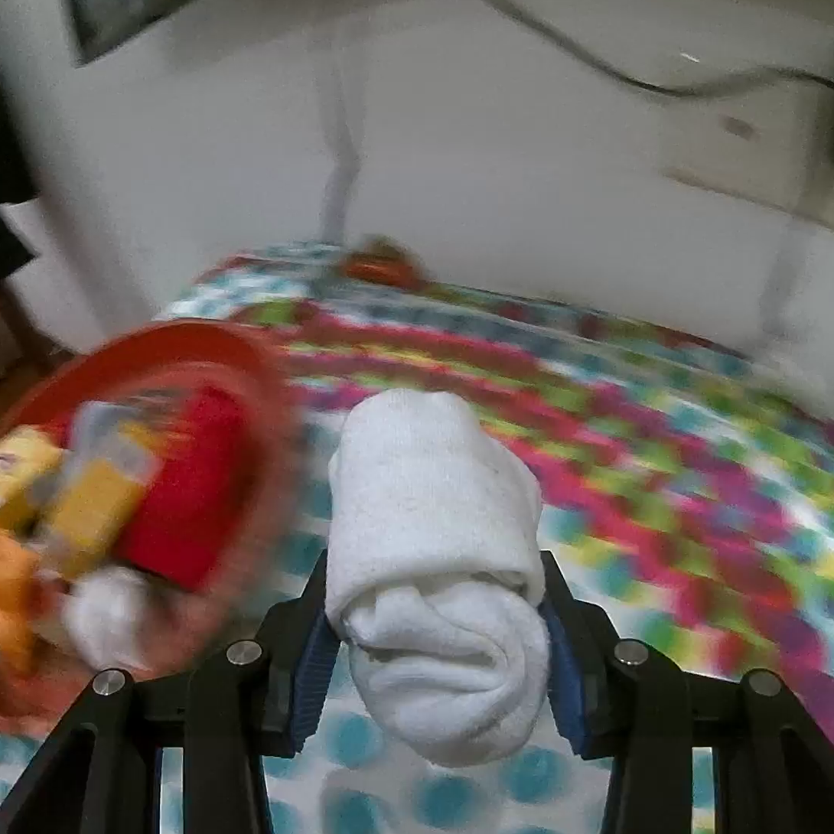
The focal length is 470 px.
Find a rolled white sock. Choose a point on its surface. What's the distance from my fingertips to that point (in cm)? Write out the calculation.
Where the fingertips would meet: pixel (439, 572), depth ≈ 12.9 cm
Rolled white sock: pixel (437, 527), depth ≈ 9.2 cm
Forward = object depth − fingertip depth = 9.2 − 12.9 = -3.7 cm
Right of the fingertips ≈ -0.1 cm
Down from the fingertips ≈ -2.0 cm
Straight-line distance = √(forward² + right² + down²) = √((-3.7)² + (-0.1)² + (-2.0)²) = 4.2 cm
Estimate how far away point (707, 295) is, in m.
0.27
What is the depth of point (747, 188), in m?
0.20
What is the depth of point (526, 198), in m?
0.29
